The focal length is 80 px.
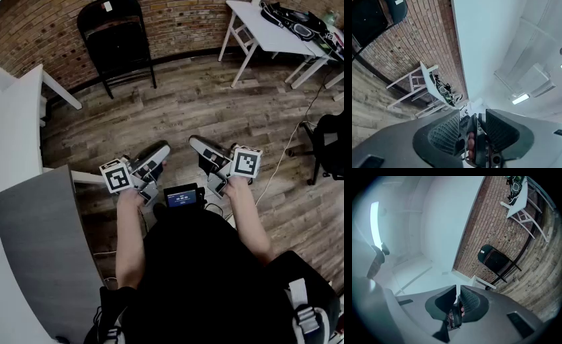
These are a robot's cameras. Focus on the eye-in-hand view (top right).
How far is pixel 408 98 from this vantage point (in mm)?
1720

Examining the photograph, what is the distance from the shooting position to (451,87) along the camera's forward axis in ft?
8.136

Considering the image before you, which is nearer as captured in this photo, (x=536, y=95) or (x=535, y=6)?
(x=535, y=6)

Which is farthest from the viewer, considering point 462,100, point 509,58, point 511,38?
point 462,100

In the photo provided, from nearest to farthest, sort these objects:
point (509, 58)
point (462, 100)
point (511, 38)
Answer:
point (511, 38)
point (509, 58)
point (462, 100)

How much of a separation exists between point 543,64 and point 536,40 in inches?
26.31

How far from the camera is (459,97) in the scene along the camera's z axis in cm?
273.9

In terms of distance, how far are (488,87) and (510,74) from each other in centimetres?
174.0

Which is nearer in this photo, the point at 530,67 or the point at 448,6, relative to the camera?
the point at 448,6

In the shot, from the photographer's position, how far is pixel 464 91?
3.319 meters

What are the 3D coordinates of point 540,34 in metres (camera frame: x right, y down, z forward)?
(1.813, -1.046, 0.945)

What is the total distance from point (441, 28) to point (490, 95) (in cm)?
410.6

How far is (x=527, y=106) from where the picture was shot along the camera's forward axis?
2.617 metres

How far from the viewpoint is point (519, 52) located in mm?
1750

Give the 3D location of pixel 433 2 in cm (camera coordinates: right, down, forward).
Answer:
(-31.9, -89.7, 62.9)

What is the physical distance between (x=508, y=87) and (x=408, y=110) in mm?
3146

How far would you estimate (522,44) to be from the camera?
1528mm

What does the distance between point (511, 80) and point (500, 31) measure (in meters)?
2.153

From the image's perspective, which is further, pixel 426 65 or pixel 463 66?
pixel 463 66

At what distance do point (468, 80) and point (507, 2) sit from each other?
6.832 ft

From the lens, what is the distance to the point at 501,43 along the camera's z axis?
1620 mm

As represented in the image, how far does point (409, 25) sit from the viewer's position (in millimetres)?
747

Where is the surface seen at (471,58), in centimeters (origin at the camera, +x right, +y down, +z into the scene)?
(29.6, -53.0, 159.5)
